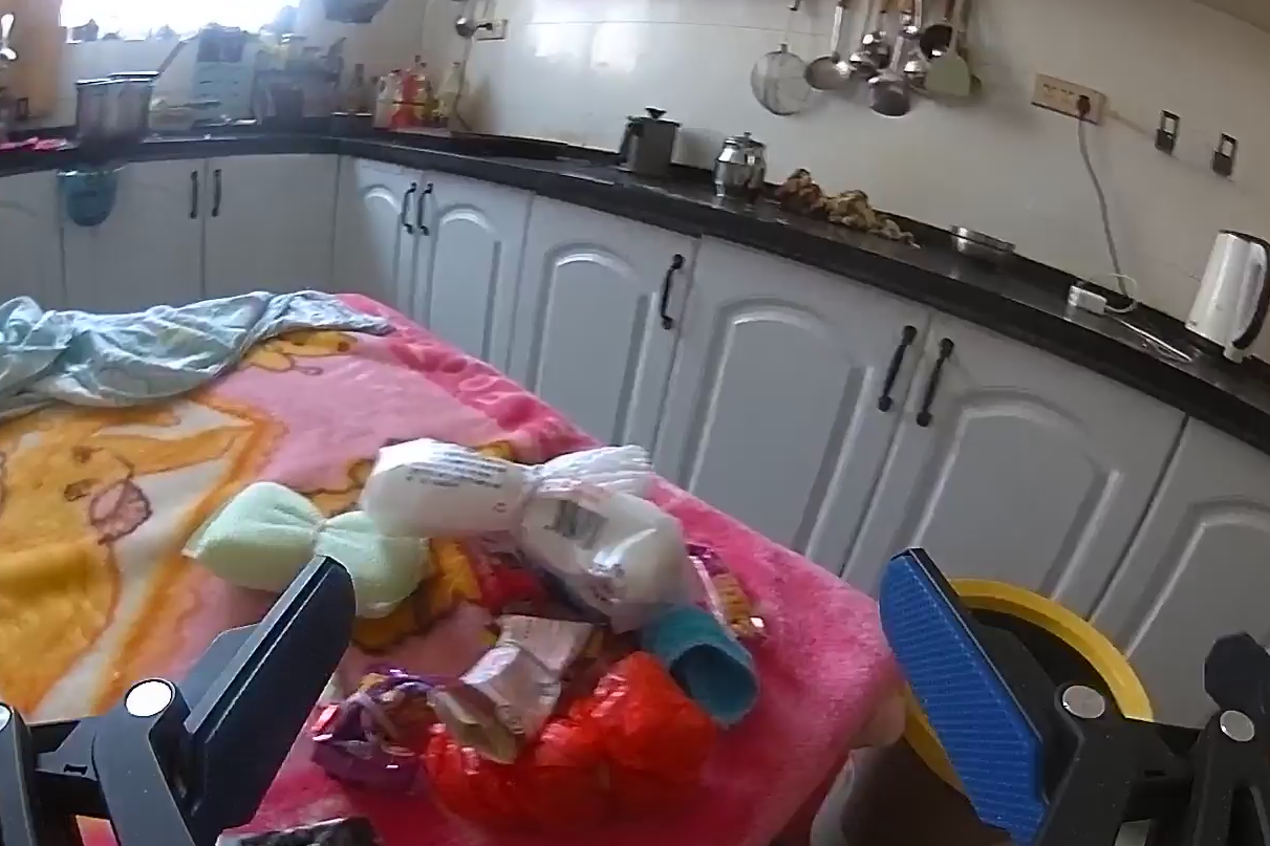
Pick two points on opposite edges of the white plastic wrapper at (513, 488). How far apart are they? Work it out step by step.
True size ~ 15.1 cm
Edges: (364, 488), (646, 488)
Apparent size = 646 - 364 = 282 px
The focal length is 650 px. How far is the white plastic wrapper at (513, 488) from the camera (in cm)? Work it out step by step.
Depth = focal length * true size / apparent size = 650 * 15.1 / 282 = 34.8 cm
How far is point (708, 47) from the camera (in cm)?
150.4
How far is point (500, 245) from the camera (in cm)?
132.5
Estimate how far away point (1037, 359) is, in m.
0.708
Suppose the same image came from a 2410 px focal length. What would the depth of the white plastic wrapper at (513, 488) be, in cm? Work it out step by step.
Depth = focal length * true size / apparent size = 2410 * 15.1 / 282 = 129.0 cm
